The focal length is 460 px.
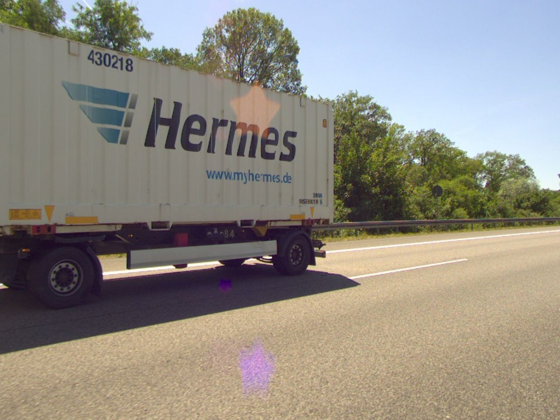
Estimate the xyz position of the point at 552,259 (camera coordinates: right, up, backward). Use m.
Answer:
(7.54, -1.31, -13.95)

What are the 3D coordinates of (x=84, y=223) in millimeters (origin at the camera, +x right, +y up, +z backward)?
(-2881, -193, -6461)

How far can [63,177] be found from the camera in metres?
6.25

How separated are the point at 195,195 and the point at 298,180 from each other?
2824mm

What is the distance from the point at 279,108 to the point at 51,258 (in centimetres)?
531

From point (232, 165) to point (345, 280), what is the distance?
3132 mm

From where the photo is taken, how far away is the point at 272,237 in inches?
401

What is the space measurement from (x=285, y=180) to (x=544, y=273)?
610 centimetres

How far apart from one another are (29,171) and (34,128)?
619mm

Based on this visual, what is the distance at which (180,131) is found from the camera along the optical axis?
7749mm

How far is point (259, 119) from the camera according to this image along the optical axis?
9.14 meters

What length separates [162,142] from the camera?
24.6ft

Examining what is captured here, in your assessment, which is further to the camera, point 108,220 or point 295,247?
point 295,247

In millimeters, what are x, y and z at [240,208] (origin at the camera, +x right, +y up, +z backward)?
(-766, 33, -8786)

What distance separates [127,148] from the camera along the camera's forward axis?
7041 millimetres

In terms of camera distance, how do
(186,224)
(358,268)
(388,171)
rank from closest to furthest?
(186,224), (358,268), (388,171)

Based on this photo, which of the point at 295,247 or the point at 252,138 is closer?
the point at 252,138

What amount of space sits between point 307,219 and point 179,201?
3528 mm

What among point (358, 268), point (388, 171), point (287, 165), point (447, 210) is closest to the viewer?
point (287, 165)

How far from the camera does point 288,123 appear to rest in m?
9.82

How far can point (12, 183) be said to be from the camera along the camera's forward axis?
668 cm

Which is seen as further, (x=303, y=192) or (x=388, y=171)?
(x=388, y=171)

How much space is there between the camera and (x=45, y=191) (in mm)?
6032
